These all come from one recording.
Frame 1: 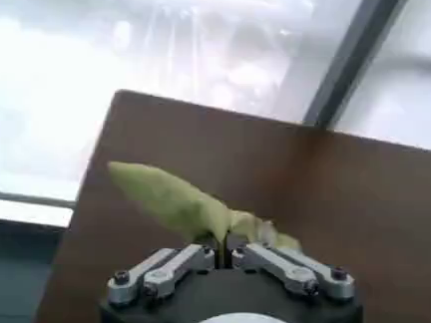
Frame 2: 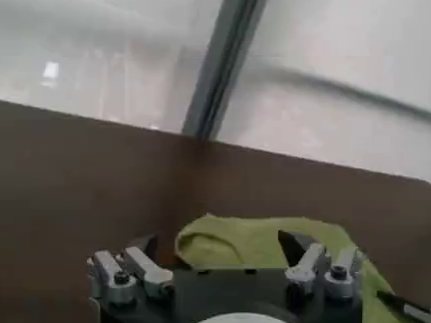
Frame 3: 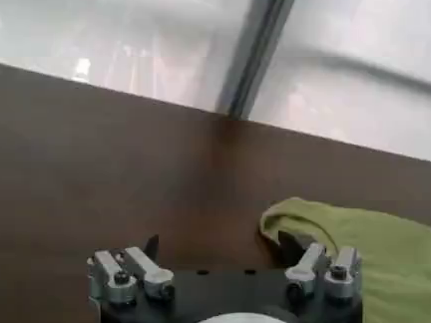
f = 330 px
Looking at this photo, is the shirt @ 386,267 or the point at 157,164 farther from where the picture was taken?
The point at 157,164 is deeper.
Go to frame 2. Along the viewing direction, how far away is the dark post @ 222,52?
Approximately 0.800 m.
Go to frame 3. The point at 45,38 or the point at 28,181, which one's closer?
It looks like the point at 28,181 is nearer.
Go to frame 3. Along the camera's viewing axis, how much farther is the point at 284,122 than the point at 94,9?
0.231 m, approximately.
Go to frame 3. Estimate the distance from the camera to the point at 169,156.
Looks like 0.490 m.
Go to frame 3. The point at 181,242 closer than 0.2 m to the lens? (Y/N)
N
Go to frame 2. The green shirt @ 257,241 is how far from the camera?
I'd estimate 0.434 m.
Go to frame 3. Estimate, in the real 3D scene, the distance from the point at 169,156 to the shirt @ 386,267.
Roughly 0.317 m.
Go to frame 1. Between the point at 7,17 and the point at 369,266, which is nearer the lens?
The point at 369,266 is nearer.
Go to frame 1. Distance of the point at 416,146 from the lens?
Depth: 1.010 m.
